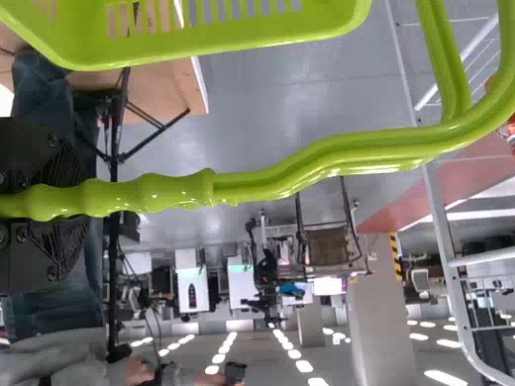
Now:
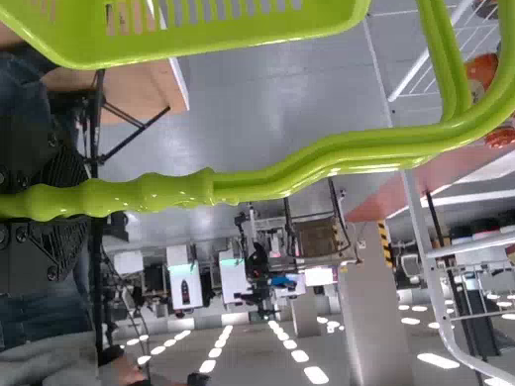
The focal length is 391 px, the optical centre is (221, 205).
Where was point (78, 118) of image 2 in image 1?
[100, 116]
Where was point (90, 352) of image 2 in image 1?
[99, 349]
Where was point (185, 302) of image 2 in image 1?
[192, 306]
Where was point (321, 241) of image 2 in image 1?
[332, 250]
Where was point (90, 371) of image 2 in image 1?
[98, 368]
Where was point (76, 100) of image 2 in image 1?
[100, 99]
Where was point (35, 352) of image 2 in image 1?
[44, 346]
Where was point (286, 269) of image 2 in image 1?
[295, 277]
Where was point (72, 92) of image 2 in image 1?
[97, 91]
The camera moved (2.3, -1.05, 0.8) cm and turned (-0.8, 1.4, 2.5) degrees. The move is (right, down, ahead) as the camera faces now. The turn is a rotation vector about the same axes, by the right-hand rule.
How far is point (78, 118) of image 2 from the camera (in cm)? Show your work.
Match in image 1: (100, 116)
Lens distortion: small
With the camera's turn undone = (100, 116) rotated by (0.8, -1.4, -2.5) degrees = (85, 115)
Parallax in x = 85 − 78 = 7 px, too small to triangulate
Depth by eye ≈ 139.2 cm
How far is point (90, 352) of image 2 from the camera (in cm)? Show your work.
Match in image 1: (99, 349)
Lens distortion: small
With the camera's turn undone = (99, 349) rotated by (0.8, -1.4, -2.5) degrees = (95, 349)
Parallax in x = 95 − 90 = 5 px, too small to triangulate
Depth by eye ≈ 112.7 cm
